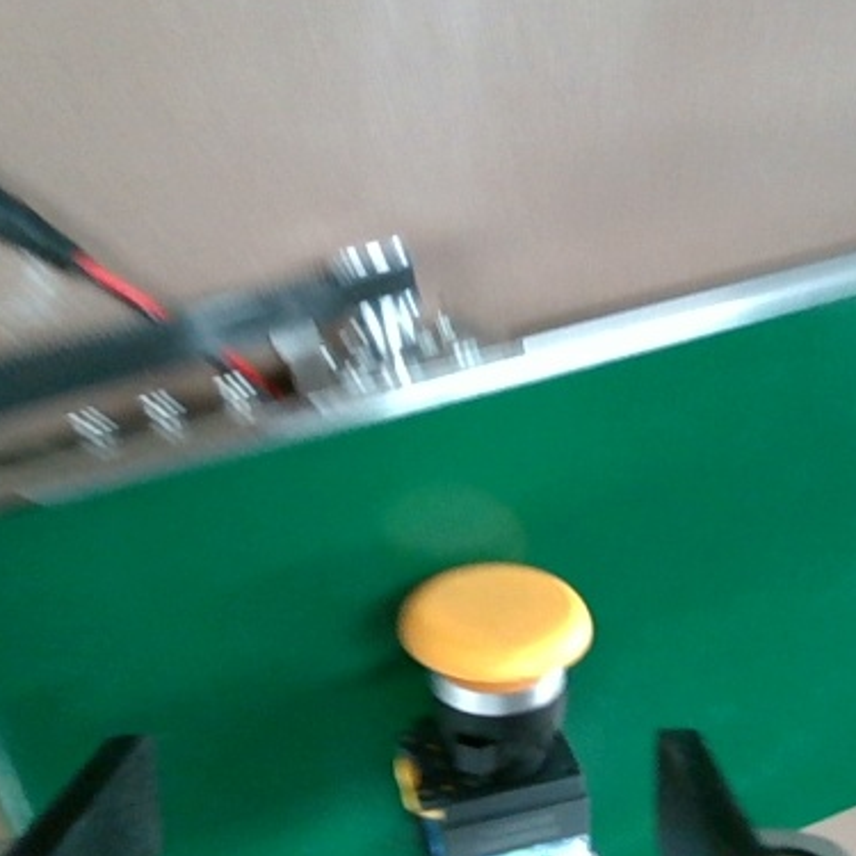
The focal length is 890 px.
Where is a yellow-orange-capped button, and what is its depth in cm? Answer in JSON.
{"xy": [491, 626], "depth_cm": 18.7}
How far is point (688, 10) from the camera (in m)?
0.25
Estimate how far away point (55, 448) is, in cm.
17.6
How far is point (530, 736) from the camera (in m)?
0.19
